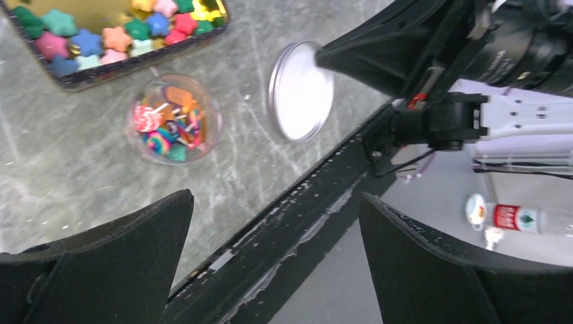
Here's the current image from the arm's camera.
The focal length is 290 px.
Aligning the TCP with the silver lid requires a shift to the right.
